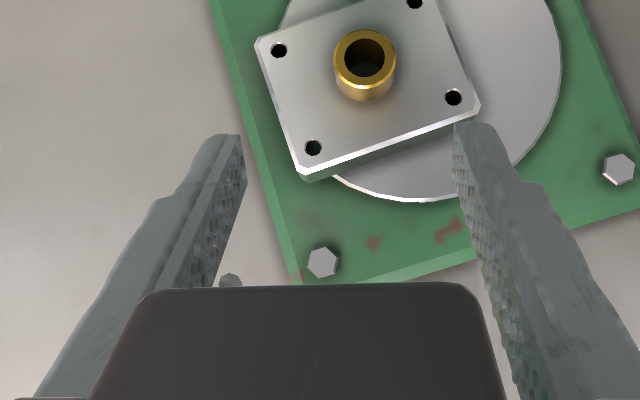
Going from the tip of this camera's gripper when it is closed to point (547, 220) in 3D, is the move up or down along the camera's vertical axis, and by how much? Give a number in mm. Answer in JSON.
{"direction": "down", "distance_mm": 18}

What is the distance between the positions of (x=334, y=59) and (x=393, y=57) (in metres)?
0.024

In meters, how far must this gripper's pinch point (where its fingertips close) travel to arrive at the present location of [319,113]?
0.086

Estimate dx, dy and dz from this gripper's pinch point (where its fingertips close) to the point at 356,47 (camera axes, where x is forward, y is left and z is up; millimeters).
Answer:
(74, -8, 51)

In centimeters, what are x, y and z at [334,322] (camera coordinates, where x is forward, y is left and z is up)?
(4.6, -0.1, -1.0)

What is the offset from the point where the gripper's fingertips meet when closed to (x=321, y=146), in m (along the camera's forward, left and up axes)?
(0.080, 0.007, 0.010)

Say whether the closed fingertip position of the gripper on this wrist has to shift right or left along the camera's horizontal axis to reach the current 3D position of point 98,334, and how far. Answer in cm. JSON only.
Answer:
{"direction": "left", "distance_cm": 4.5}

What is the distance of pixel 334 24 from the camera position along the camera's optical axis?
0.838 ft

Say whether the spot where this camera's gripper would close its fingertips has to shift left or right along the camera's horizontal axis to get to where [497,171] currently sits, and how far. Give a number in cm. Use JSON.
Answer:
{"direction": "right", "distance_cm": 3.3}

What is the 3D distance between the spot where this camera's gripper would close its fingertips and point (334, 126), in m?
0.083

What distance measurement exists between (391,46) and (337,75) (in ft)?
0.082

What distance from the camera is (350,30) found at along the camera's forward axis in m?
0.254

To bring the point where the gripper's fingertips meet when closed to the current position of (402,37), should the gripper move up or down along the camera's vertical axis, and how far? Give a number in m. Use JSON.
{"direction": "up", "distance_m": 0.058}

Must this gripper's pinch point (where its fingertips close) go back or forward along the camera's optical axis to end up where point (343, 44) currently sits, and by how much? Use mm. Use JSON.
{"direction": "forward", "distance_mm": 68}

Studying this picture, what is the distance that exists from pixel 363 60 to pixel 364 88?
0.097ft

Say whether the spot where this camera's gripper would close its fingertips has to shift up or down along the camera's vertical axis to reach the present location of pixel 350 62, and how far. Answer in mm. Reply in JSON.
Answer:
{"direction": "up", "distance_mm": 47}

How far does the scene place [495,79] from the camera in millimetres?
271

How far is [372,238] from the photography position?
271 millimetres

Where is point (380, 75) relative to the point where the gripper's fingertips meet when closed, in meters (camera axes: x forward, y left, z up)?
(0.064, -0.017, 0.037)

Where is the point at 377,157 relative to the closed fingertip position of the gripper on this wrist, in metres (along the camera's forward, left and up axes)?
(0.096, -0.019, 0.006)
